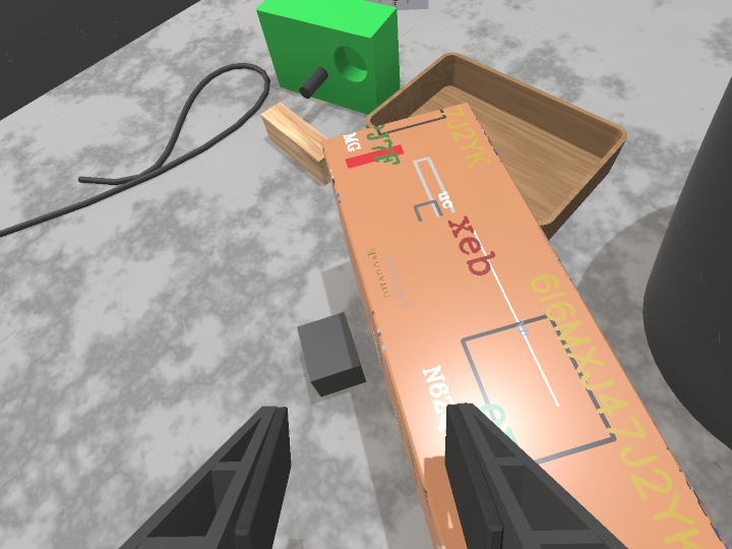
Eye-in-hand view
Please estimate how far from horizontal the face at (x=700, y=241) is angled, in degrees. ~80 deg
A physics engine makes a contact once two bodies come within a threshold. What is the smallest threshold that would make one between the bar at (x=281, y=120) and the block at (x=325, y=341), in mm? ~107 millimetres
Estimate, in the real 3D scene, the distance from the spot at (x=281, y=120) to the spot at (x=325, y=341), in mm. ~165 millimetres
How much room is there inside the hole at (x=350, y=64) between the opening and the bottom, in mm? ~13 millimetres
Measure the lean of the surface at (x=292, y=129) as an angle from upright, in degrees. ~90 deg
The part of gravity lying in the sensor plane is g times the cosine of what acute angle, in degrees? ~59 deg
